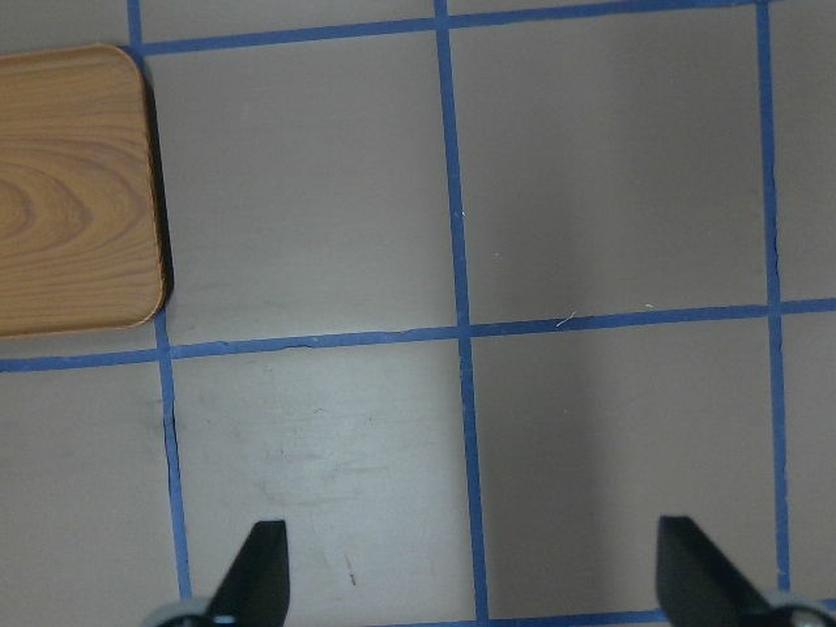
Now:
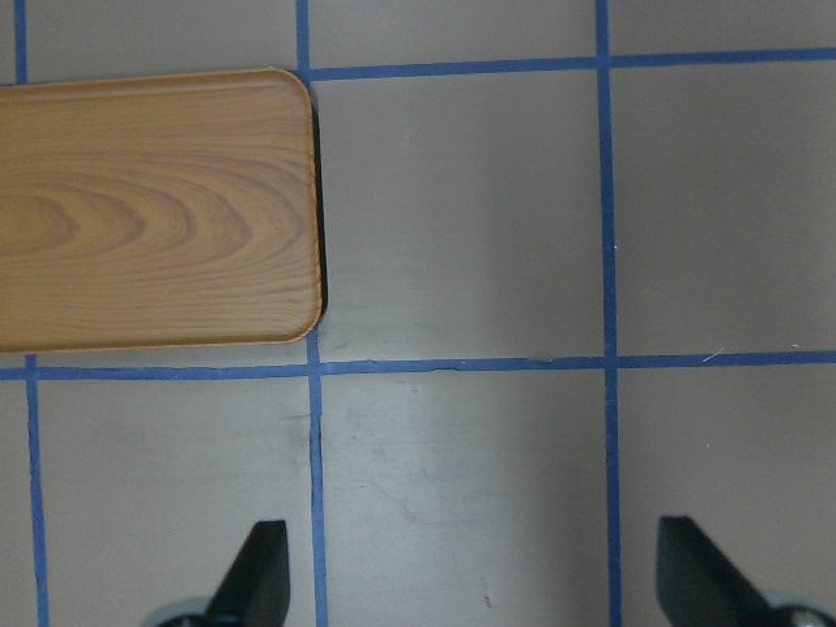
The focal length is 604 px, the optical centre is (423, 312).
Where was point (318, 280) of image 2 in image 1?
[158, 261]
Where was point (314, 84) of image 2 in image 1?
[147, 59]
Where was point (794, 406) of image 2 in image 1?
[651, 368]
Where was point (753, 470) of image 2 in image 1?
[612, 435]
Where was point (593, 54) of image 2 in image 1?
[431, 15]
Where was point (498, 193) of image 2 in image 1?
[341, 164]
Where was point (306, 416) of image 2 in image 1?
[159, 401]
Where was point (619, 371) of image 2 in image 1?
[473, 340]
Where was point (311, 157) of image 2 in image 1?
[146, 135]
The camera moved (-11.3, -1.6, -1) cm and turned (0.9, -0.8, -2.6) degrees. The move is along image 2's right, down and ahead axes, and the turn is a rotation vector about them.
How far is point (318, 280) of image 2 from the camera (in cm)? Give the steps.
Same point in image 1: (158, 261)
Lens distortion: small
Without the rotation = (158, 261) rotated by (-0.9, 0.8, 2.6) degrees = (171, 259)
Parallax in x = 171 − 318 = -147 px
Pixels from centre = 171 − 423 = -252 px
Depth = (focal length × move right − pixels from centre × move ahead) ÷ parallax = (604 × (-11.3) − (-252) × (-1)) ÷ (-147) = (-6825.2 − 252) ÷ (-147) = -7077.2 ÷ (-147) = 48.1 cm
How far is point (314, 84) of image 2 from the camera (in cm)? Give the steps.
Same point in image 1: (147, 59)
Lens distortion: small
Without the rotation = (147, 59) rotated by (-0.9, 0.8, 2.6) degrees = (170, 60)
Parallax in x = 170 − 314 = -144 px
Pixels from centre = 170 − 423 = -253 px
Depth = (focal length × move right − pixels from centre × move ahead) ÷ parallax = (604 × (-11.3) − (-253) × (-1)) ÷ (-144) = (-6825.2 − 253) ÷ (-144) = -7078.2 ÷ (-144) = 49.2 cm
